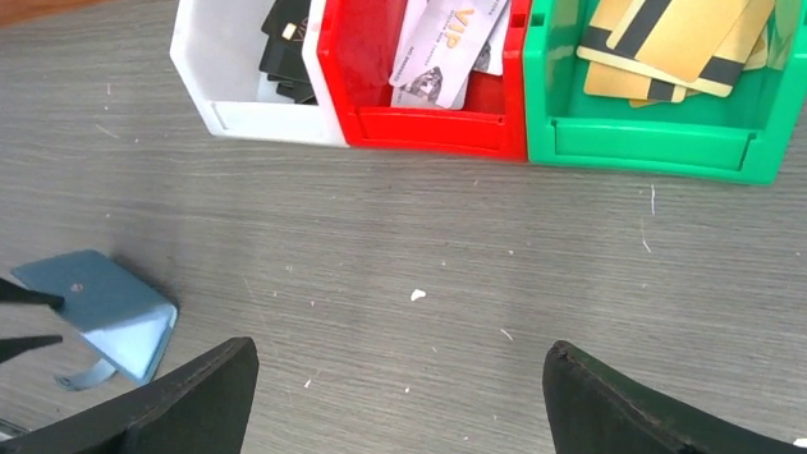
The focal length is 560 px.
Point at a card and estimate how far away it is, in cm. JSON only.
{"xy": [610, 81], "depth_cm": 31.2}
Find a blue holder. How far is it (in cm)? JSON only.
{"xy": [117, 311], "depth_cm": 42.4}
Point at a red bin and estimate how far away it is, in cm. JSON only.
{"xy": [478, 131], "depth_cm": 31.2}
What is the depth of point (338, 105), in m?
0.340
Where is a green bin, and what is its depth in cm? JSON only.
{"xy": [712, 137], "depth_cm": 26.0}
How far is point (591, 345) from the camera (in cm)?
31.9
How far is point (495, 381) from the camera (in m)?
0.341
